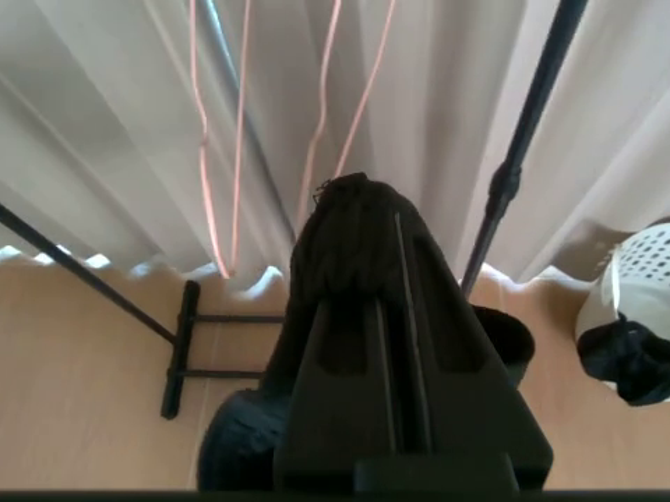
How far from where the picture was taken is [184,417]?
1.29m

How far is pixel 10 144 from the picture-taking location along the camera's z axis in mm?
963

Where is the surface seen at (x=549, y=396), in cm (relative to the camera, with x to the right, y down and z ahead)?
(57.5, 39.1, 120.3)

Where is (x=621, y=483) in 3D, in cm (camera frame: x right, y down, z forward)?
(70.7, 57.3, 109.4)

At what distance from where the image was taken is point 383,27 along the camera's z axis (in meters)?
0.60

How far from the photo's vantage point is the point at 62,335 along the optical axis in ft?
4.79

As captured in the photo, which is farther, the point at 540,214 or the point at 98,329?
the point at 98,329

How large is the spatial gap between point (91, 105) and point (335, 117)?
1.452 feet

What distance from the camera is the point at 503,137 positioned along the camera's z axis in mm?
756

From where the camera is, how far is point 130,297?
150.9 centimetres

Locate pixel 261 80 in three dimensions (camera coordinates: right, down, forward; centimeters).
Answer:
(-10.9, -25.6, 68.6)

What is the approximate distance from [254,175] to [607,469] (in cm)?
110.7

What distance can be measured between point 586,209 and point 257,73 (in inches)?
29.55

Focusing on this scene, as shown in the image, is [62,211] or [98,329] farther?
[98,329]

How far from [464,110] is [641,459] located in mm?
1006

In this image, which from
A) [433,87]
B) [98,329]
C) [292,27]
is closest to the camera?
[292,27]

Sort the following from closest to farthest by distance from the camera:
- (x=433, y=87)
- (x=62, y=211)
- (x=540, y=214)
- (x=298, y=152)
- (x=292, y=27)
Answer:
(x=292, y=27)
(x=433, y=87)
(x=298, y=152)
(x=540, y=214)
(x=62, y=211)

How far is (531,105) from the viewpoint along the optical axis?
437mm

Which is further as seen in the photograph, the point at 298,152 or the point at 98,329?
the point at 98,329

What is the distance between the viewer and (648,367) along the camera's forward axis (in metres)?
0.90

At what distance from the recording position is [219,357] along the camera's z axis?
136.7 cm

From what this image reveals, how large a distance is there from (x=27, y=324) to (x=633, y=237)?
5.783 feet

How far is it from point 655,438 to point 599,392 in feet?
0.53
